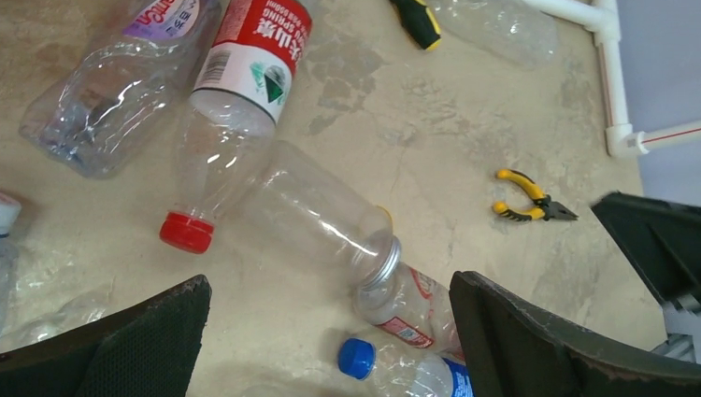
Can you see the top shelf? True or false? False.
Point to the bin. Bin not visible.
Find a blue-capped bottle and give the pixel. (x=406, y=377)
